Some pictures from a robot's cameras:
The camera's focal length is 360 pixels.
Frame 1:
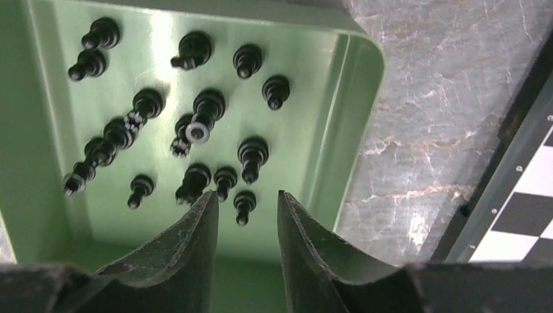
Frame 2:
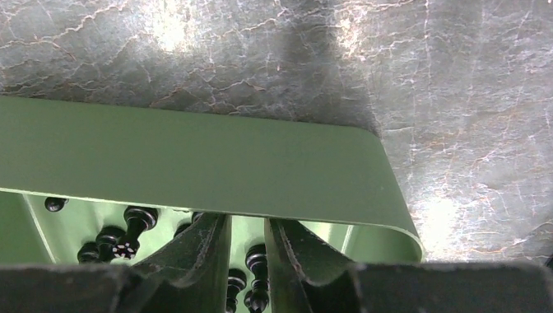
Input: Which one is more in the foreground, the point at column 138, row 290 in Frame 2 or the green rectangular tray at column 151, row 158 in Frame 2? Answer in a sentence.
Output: The nearer one is the point at column 138, row 290 in Frame 2.
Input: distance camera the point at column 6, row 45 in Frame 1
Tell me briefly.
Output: Somewhere near 0.169 metres.
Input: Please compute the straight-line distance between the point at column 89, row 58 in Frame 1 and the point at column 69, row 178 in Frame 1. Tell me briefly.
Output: Estimated: 0.068 metres.
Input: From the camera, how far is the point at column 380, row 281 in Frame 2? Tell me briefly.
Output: Close to 0.034 metres.
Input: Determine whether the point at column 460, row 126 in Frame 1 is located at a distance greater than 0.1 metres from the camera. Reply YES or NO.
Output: YES
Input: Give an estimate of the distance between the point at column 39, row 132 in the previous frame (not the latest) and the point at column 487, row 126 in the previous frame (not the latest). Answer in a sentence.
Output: I get 0.268 metres.
